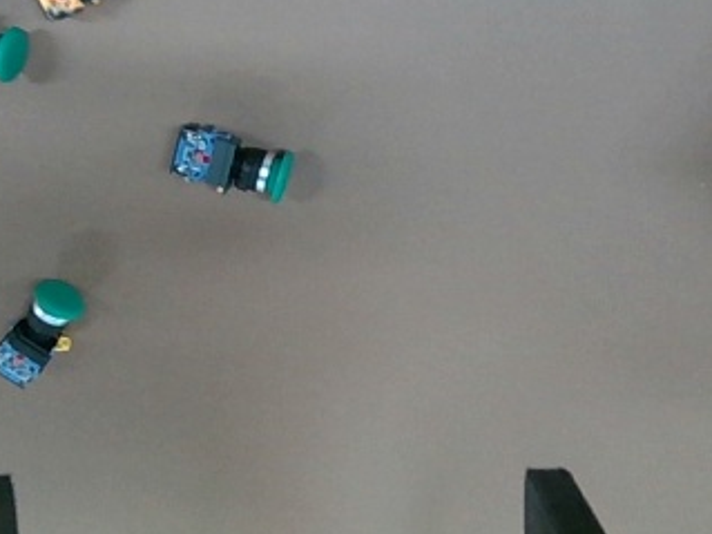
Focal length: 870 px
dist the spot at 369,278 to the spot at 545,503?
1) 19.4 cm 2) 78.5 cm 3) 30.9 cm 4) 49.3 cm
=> 4
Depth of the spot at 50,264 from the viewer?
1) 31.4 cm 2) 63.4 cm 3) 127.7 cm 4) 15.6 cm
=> 2
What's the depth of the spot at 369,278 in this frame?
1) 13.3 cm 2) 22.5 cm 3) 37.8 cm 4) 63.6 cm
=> 4
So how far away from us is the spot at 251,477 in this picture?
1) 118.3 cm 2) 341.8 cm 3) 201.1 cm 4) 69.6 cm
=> 4
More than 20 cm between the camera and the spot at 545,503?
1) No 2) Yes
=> 1
